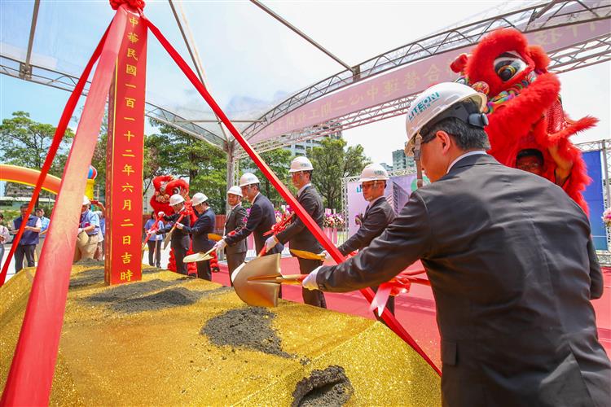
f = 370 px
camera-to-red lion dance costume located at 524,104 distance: 2.09 m
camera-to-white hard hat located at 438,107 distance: 1.42 m
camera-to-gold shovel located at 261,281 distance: 1.78 m
